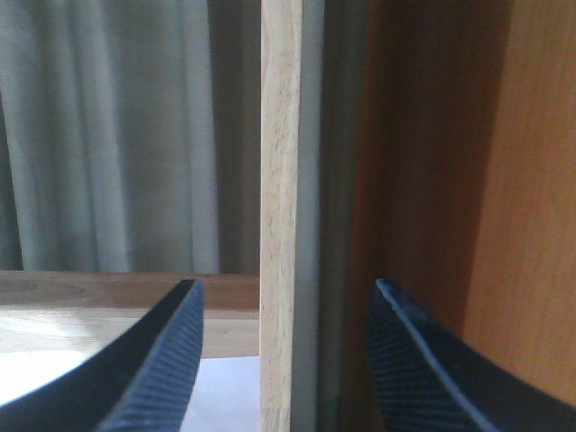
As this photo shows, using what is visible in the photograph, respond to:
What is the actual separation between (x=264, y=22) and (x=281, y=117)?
0.111ft

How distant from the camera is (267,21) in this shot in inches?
6.14

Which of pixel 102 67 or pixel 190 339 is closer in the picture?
pixel 190 339

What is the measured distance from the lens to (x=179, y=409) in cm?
10.0

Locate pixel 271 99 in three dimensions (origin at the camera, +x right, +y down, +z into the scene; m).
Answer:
(-0.006, -0.038, 0.167)

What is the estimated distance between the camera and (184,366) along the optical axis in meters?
0.100

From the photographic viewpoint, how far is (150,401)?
0.080 metres

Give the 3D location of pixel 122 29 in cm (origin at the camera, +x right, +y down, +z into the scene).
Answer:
(-20.3, -21.1, 55.2)

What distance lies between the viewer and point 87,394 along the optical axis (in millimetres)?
69

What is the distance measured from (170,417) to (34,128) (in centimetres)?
57.5

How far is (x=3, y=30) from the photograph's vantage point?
54.1 centimetres

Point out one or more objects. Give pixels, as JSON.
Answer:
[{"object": "paper", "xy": [233, 396]}]

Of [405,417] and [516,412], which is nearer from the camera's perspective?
[516,412]

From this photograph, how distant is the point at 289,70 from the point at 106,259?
1.820ft

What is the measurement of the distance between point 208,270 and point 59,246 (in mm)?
210

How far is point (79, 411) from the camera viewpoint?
0.065 metres

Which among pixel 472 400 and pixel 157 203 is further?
pixel 157 203

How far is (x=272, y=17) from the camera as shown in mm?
155
